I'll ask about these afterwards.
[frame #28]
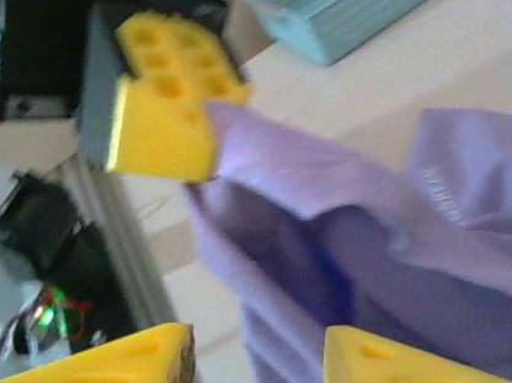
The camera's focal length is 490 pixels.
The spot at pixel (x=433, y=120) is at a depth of 0.430 m.
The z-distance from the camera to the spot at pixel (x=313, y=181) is 0.123 m.
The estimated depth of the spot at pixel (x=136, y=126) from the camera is 0.150 m.
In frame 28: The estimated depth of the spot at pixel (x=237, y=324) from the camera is 0.434 m.
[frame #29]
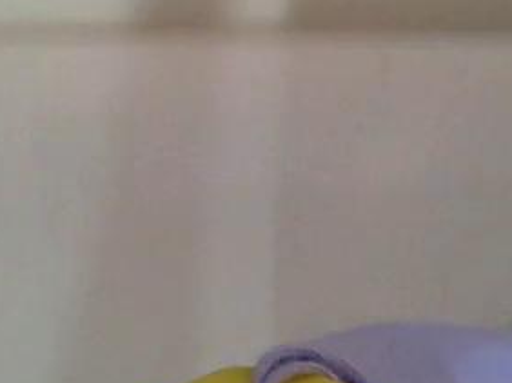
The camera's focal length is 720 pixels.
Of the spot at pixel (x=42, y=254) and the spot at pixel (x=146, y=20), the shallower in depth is the spot at pixel (x=42, y=254).
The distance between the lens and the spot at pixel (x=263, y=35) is 0.672 m.
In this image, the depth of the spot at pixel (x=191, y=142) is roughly 0.586 m.
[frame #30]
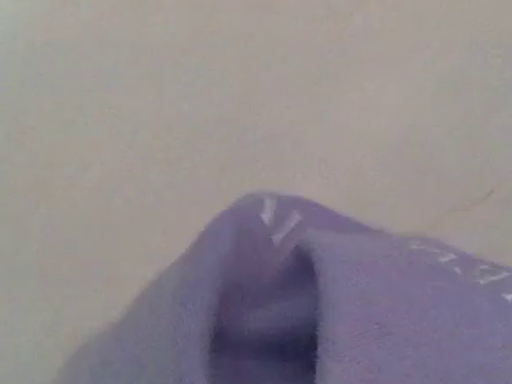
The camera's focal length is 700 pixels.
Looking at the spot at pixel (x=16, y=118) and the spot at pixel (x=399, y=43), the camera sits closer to the spot at pixel (x=16, y=118).
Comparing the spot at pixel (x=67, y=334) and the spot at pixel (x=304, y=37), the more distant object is the spot at pixel (x=304, y=37).
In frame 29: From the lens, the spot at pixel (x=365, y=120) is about 0.639 m away.
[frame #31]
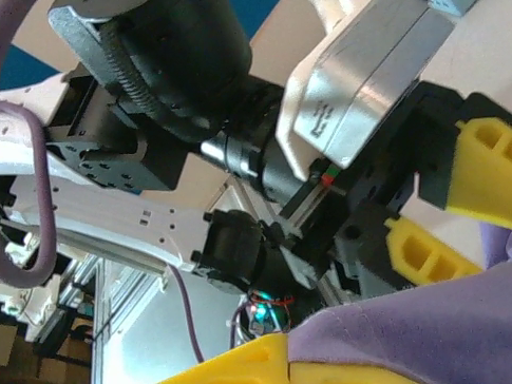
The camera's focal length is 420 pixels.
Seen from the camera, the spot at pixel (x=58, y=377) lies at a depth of 2.856 m.
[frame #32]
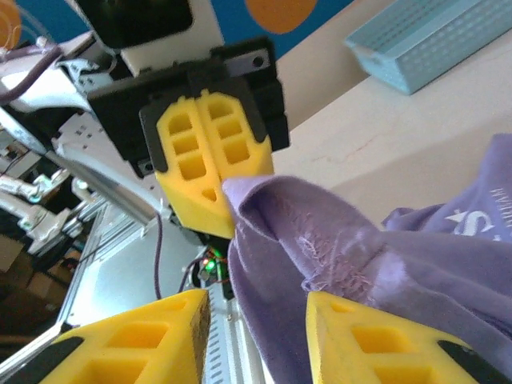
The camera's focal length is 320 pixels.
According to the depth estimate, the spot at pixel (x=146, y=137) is 0.138 m from the camera.
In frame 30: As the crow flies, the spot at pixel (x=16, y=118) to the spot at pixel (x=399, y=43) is 0.275 m.
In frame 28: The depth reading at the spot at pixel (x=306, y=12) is 0.779 m.
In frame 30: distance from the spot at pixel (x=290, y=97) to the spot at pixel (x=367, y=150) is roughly 0.061 m
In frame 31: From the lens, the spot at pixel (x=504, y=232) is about 0.328 m away.
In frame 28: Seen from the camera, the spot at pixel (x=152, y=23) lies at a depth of 0.173 m.
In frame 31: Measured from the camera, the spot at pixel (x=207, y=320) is 0.663 m away.
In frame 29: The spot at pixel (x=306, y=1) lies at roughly 0.661 m from the camera.
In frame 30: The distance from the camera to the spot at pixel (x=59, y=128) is 0.396 m.
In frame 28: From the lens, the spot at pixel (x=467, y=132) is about 0.400 m away.
